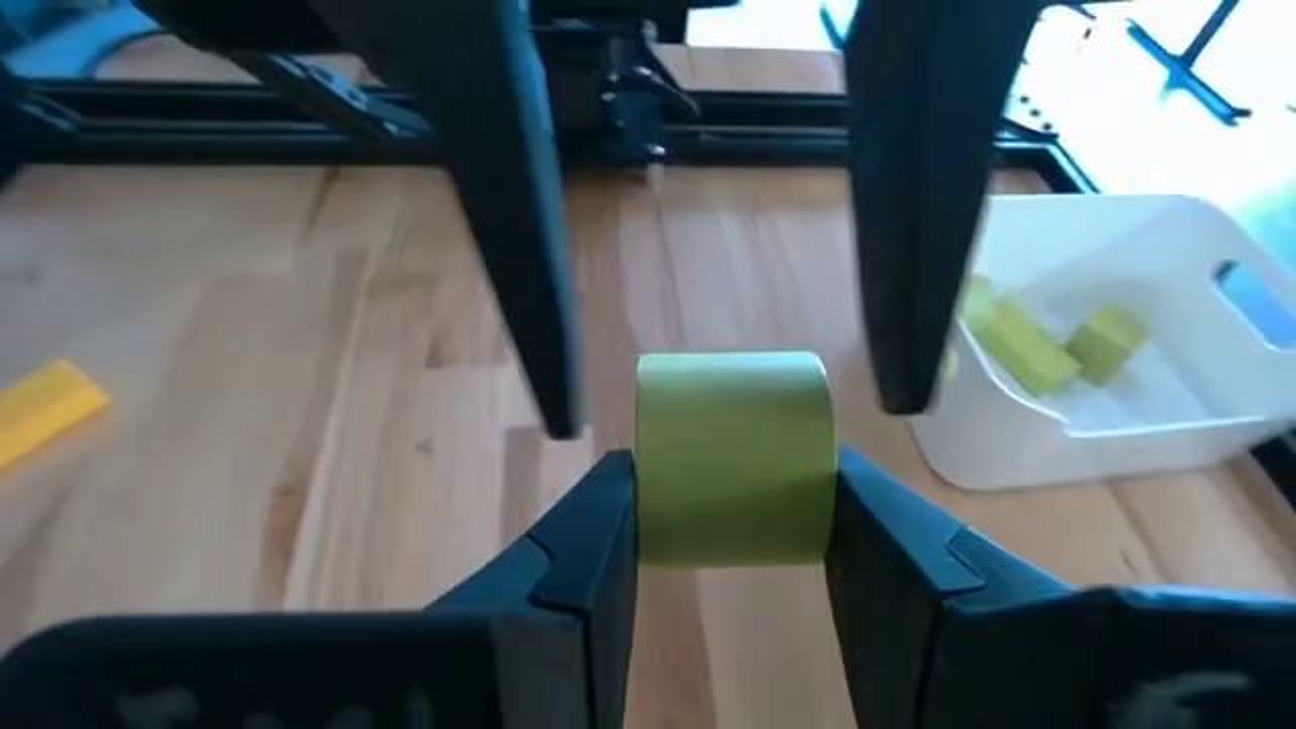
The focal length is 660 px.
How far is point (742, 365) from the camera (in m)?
0.10
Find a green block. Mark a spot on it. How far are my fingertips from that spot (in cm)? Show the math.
Where the fingertips would meet: pixel (724, 478), depth ~ 10.9 cm
Green block: pixel (1108, 337), depth ~ 37.3 cm
Forward = object depth - fingertip depth = 37.3 - 10.9 = 26.4 cm
Right of the fingertips ~ 24.6 cm
Down from the fingertips ~ -3.5 cm
Total distance = sqrt(forward**2 + right**2 + down**2) = sqrt(26.4**2 + 24.6**2 + (-3.5)**2) = 36.3 cm
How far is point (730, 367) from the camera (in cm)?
10.2
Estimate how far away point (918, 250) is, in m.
0.09
